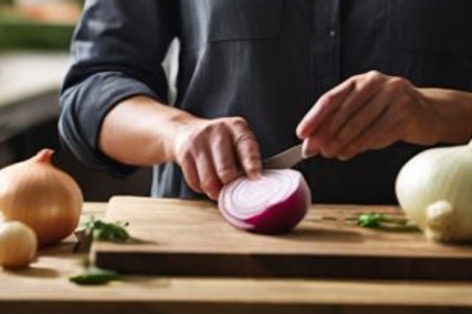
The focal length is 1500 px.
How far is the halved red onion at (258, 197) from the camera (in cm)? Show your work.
Endpoints: (217, 201), (312, 201)
Physical span: about 9.6 cm
Span in pixels = 312 - 217 = 95 px
Depth = focal length * physical span / span in pixels = 1500 * 9.6 / 95 = 151.6 cm
